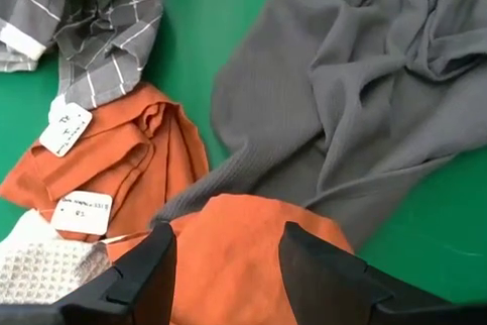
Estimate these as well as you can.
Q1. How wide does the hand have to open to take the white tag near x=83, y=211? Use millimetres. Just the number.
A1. 35

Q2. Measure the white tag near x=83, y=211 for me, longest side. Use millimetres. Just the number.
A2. 50

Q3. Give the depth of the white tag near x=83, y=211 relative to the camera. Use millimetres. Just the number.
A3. 285

